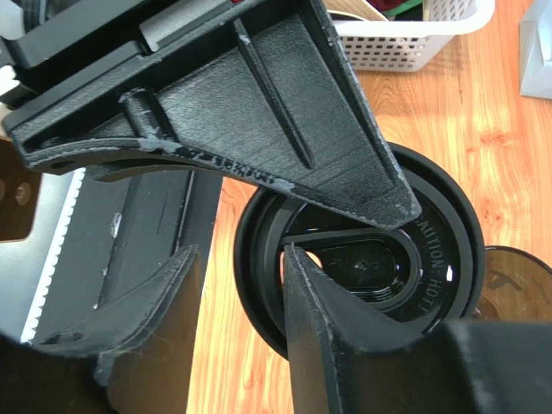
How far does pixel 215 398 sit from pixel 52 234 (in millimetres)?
237

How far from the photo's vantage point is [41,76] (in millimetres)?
124

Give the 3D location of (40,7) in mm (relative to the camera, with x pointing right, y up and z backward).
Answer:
(-78, 66, -136)

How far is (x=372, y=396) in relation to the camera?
5.2 cm

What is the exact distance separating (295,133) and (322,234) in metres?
0.041

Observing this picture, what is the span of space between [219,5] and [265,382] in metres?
0.339

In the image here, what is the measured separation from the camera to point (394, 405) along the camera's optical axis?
4.9 cm

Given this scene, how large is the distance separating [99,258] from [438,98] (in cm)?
40.8

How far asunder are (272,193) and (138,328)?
0.280 feet

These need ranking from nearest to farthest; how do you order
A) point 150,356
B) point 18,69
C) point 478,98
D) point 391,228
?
point 150,356, point 18,69, point 391,228, point 478,98

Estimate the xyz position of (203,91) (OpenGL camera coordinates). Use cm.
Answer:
(-2.3, 3.7, -13.6)

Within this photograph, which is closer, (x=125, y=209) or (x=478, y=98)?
(x=125, y=209)

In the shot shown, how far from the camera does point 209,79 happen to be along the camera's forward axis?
0.444ft

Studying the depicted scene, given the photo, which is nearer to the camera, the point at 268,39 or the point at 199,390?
the point at 268,39

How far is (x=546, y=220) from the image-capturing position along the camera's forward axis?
44.2 centimetres

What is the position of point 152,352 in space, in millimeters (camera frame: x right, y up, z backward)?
(-23, -26, -76)

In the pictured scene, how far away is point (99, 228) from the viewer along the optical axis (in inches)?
17.18

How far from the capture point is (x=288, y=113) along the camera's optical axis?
0.138 meters

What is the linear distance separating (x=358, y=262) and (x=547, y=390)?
13.3cm

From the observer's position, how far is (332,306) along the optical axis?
9.4cm

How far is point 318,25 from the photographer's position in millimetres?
129

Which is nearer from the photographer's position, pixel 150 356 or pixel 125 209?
pixel 150 356

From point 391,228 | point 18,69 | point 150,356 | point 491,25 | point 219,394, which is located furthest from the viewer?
point 491,25
